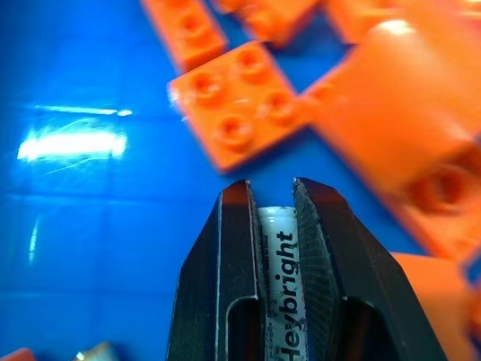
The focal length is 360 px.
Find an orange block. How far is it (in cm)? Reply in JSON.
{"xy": [191, 35], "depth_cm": 10.6}
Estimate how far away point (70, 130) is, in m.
0.11
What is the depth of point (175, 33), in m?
0.11
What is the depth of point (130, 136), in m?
0.11
